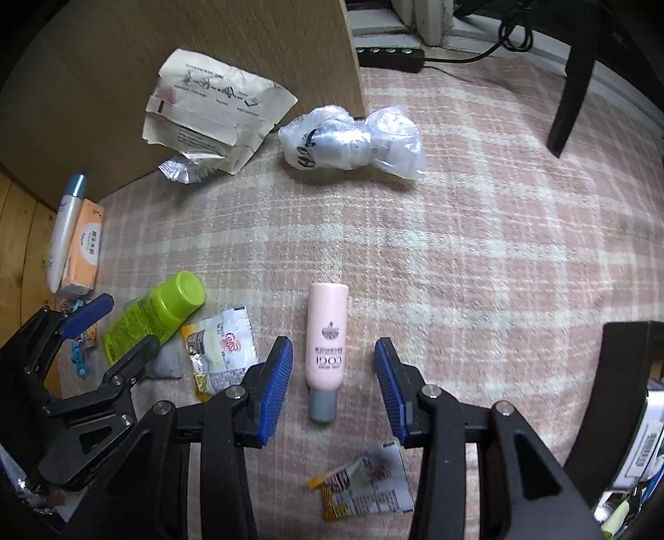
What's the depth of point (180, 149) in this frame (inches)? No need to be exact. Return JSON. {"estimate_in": 5}
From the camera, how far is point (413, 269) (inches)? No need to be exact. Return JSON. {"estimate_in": 5}
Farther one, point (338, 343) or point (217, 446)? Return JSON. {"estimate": "point (338, 343)"}
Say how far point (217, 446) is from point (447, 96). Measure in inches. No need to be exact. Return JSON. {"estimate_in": 9}
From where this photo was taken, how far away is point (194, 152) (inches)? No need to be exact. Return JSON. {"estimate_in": 6}
